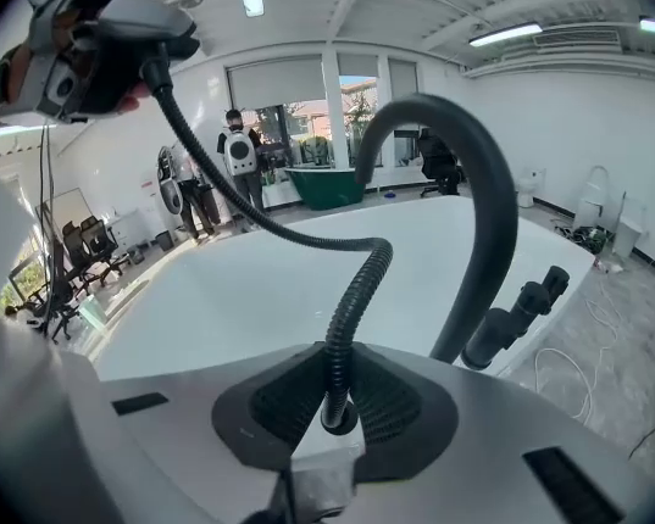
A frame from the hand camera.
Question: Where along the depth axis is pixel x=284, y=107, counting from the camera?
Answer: Around 2.498 m.

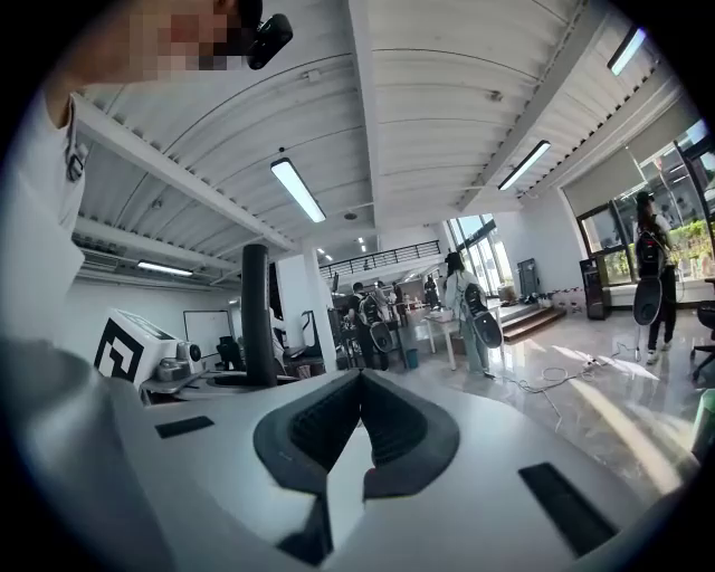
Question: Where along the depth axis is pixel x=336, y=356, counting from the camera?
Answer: Around 3.282 m.

